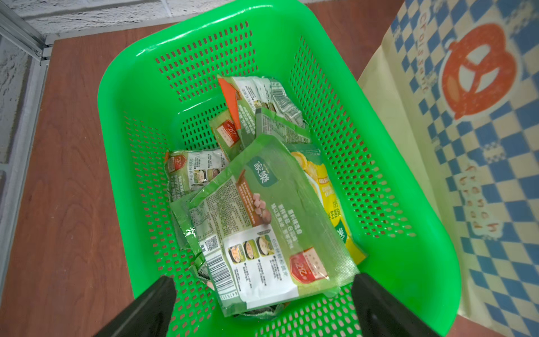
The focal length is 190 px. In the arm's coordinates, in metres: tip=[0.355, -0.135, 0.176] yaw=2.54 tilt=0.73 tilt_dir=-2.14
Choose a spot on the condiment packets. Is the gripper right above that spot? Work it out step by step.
Condiment packets: at (263, 222)
Going straight down, the gripper lands at: (268, 256)
Gap right in the image ≈ -0.004 m
Gap up in the image ≈ 0.027 m
Image right, in the arm's axes = (cos(yaw), sin(yaw)) = (cos(2.54), sin(2.54)) = (-0.824, 0.566)
Image up, in the arm's axes = (-sin(yaw), cos(yaw)) = (-0.566, -0.824)
Move = gap right · image right + gap up · image up = -0.004 · (-0.824, 0.566) + 0.027 · (-0.566, -0.824) = (-0.012, -0.025) m
Target = tip + move = (0.355, -0.135) + (-0.012, -0.025) = (0.343, -0.160) m
Length of the move = √((-0.012)² + (-0.025)²) = 0.028 m
Lined up (within 0.02 m)? 0.028 ≥ 0.02, so no
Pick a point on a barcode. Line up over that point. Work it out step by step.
Barcode: at (216, 270)
Going straight down, the gripper lands at: (268, 256)
Gap right in the image ≈ -0.053 m
Gap up in the image ≈ -0.016 m
Image right, in the arm's axes = (cos(yaw), sin(yaw)) = (cos(2.54), sin(2.54)) = (-0.824, 0.566)
Image up, in the arm's axes = (-sin(yaw), cos(yaw)) = (-0.566, -0.824)
Move = gap right · image right + gap up · image up = -0.053 · (-0.824, 0.566) + (-0.016) · (-0.566, -0.824) = (0.053, -0.017) m
Target = tip + move = (0.355, -0.135) + (0.053, -0.017) = (0.408, -0.152) m
Length of the move = √(0.053² + (-0.017)²) = 0.056 m
Lined up to begin with (within 0.02 m)? 0.056 ≥ 0.02, so no
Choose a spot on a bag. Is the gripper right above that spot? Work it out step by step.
Bag: at (409, 152)
Going straight down, the gripper lands at: (268, 256)
Gap right in the image ≈ 0.147 m
Gap up in the image ≈ 0.093 m
Image right, in the arm's axes = (cos(yaw), sin(yaw)) = (cos(2.54), sin(2.54)) = (-0.824, 0.566)
Image up, in the arm's axes = (-sin(yaw), cos(yaw)) = (-0.566, -0.824)
Move = gap right · image right + gap up · image up = 0.147 · (-0.824, 0.566) + 0.093 · (-0.566, -0.824) = (-0.174, 0.007) m
Target = tip + move = (0.355, -0.135) + (-0.174, 0.007) = (0.181, -0.128) m
Length of the move = √((-0.174)² + 0.007²) = 0.174 m
Lined up (within 0.02 m)? 0.174 ≥ 0.02, so no
